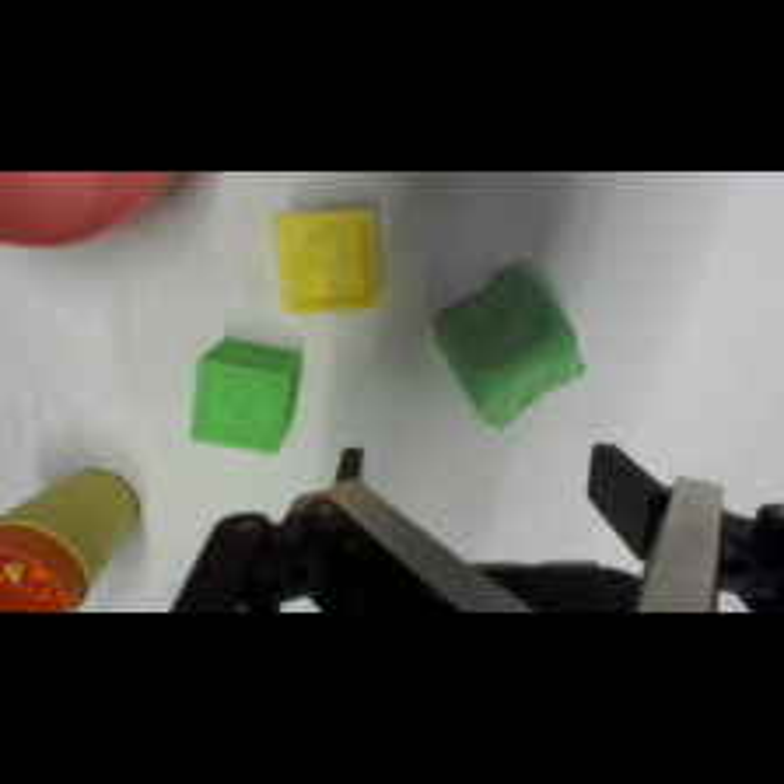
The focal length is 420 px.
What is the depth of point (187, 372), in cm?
30.9
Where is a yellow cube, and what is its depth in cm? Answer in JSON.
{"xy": [327, 264], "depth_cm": 24.1}
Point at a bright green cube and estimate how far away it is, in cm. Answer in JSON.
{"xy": [246, 397], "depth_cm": 26.5}
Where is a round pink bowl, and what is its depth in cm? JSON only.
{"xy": [36, 208], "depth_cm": 24.8}
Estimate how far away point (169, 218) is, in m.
0.27
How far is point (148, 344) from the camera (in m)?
0.30
